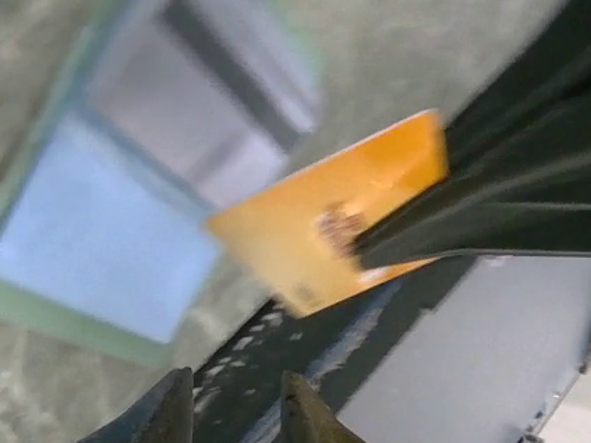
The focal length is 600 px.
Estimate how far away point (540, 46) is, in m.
0.13
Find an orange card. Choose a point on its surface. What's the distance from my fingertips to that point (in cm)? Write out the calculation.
Where the fingertips would meet: pixel (235, 382), depth: about 14.9 cm
Orange card: pixel (289, 230), depth: about 15.1 cm
Ahead = object depth - fingertip depth = 15.1 - 14.9 = 0.2 cm
Right of the fingertips: about 1.3 cm
Down from the fingertips: about -3.8 cm
Total distance = sqrt(ahead^2 + right^2 + down^2) = sqrt(0.2^2 + 1.3^2 + (-3.8)^2) = 4.0 cm
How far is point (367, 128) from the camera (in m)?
0.32
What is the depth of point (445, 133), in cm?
14.6
